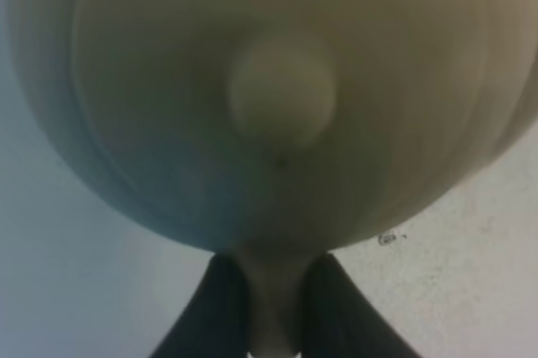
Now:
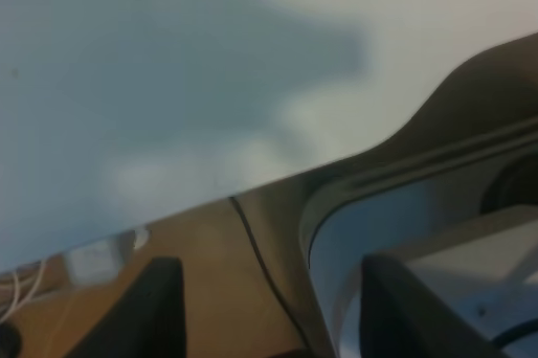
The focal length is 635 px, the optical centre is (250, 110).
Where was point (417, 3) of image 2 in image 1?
out of view
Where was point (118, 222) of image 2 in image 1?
out of view
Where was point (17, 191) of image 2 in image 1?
out of view
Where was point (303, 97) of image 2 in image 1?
out of view
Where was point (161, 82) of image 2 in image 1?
out of view
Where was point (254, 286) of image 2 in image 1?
out of view
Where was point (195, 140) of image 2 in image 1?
out of view
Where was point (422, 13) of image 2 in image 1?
out of view
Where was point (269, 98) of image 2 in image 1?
out of view
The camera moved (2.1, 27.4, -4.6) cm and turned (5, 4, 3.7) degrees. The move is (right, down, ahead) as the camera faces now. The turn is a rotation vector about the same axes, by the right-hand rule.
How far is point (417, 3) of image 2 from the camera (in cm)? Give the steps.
In image 1: out of view, so can't triangulate
Depth ≈ 27.5 cm
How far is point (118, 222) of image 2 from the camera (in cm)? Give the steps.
In image 1: out of view, so can't triangulate
Depth ≈ 28.8 cm
